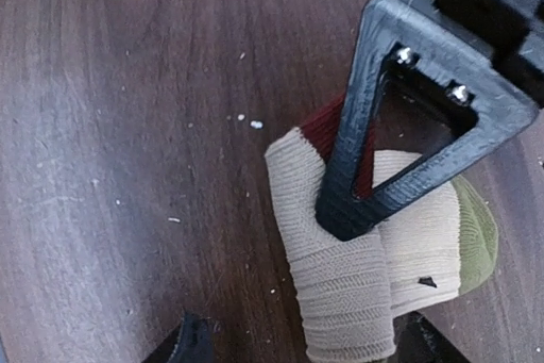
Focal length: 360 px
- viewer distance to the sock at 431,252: 148 millimeters
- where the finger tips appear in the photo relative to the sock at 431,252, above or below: Below
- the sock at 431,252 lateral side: Right
